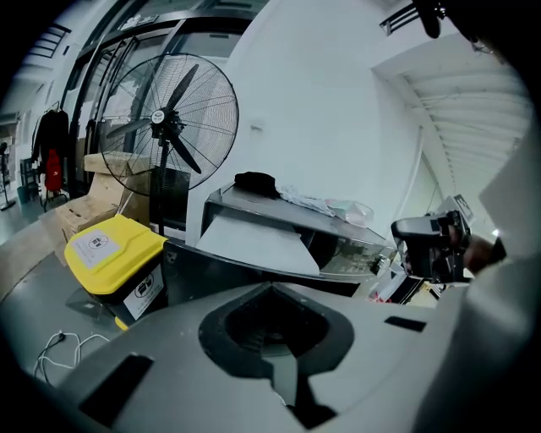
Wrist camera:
Query: Estimate depth: pixel 373,178. A rough figure will do.
Result: 1081 millimeters
Query: I'd like the distance from the camera to the standing fan at 170,126. A rough figure will do.
Result: 462 millimeters
Query: i need the depth for pixel 310,127
A rough figure will do.
Result: 846 millimeters
Query: Can you tell how far pixel 324,162 is from the camera? A rough figure will do.
Result: 963 millimeters
